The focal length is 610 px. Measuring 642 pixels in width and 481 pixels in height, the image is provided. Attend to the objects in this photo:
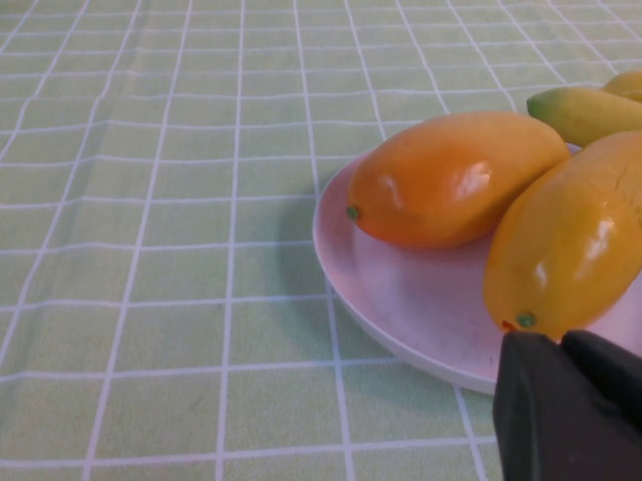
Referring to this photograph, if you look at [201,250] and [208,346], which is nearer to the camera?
[208,346]

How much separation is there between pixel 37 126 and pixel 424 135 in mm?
268

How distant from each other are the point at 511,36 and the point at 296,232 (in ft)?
1.024

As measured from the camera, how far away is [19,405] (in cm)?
25.0

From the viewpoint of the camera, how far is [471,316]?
28.5 cm

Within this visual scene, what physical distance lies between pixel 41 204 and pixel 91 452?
16.9 centimetres

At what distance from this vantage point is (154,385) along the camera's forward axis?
258mm

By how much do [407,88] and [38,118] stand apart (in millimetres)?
262

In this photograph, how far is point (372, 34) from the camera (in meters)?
0.526

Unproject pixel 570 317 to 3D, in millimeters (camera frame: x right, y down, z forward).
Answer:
(93, 23, 226)

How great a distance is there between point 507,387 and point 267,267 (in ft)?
0.695

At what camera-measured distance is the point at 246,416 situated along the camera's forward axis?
24.8 centimetres

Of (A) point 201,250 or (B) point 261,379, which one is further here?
(A) point 201,250

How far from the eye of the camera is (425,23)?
543mm

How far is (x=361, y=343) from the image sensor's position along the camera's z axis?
0.276 m

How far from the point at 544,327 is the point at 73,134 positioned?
1.049 feet

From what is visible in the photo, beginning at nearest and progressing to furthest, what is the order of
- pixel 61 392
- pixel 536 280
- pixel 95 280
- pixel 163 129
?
1. pixel 536 280
2. pixel 61 392
3. pixel 95 280
4. pixel 163 129

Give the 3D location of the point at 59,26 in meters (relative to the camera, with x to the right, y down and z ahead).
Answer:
(-0.224, -0.198, 0.533)

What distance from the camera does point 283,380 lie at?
26.1cm

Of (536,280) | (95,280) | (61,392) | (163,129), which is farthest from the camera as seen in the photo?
(163,129)

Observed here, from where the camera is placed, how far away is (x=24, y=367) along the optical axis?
0.869ft

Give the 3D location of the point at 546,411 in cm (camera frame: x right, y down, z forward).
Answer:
(3.0, 2.1, 8.1)

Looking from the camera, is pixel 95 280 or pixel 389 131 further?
pixel 389 131
